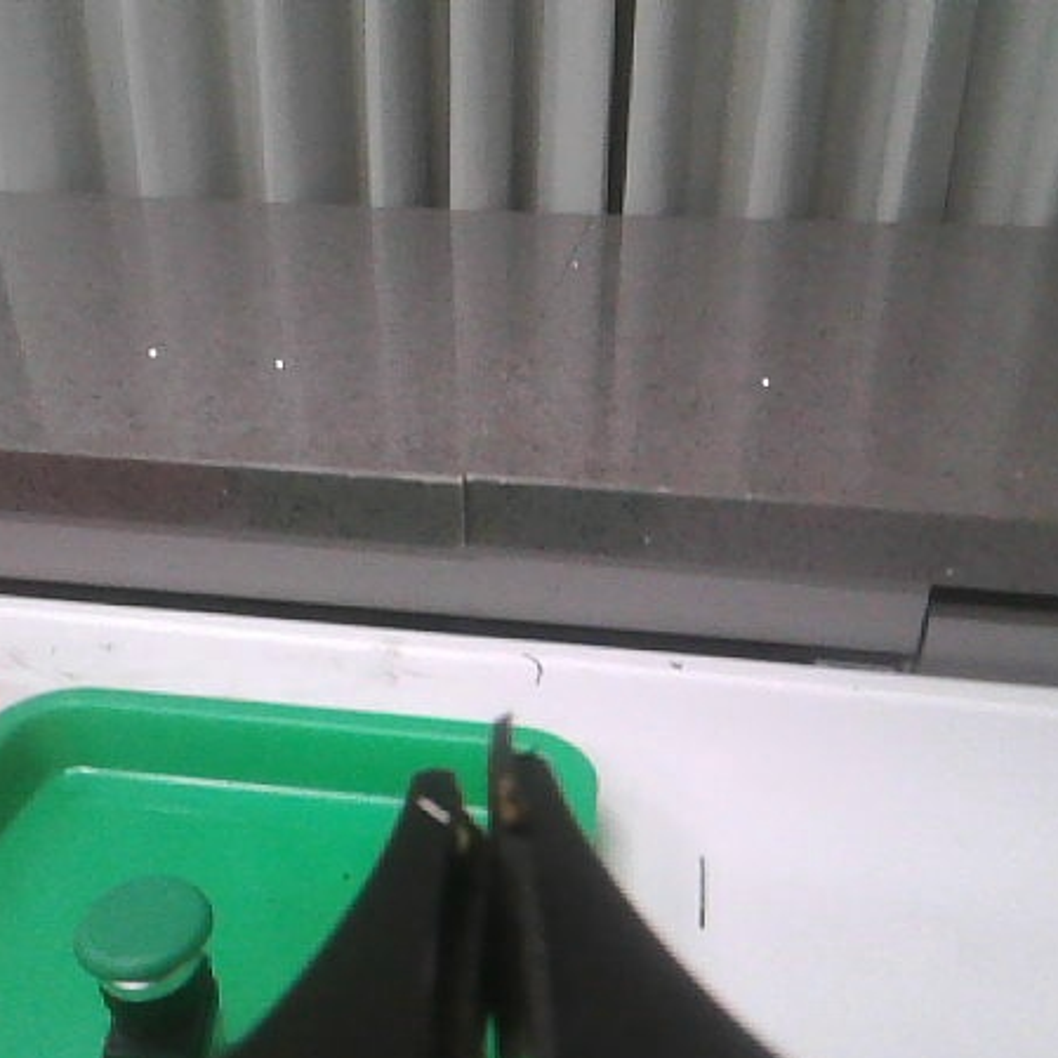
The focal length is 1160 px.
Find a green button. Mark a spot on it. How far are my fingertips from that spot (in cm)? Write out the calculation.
Where the fingertips would meet: at (491, 856), depth: about 11.7 cm
Green button: at (147, 929), depth: about 32.9 cm
Ahead = object depth - fingertip depth = 32.9 - 11.7 = 21.2 cm
Right of the fingertips: about -9.2 cm
Down from the fingertips: about 7.8 cm
Distance = sqrt(ahead^2 + right^2 + down^2) = sqrt(21.2^2 + (-9.2)^2 + 7.8^2) = 24.4 cm
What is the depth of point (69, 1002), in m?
0.40
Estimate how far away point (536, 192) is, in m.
1.17
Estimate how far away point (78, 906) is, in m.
0.44
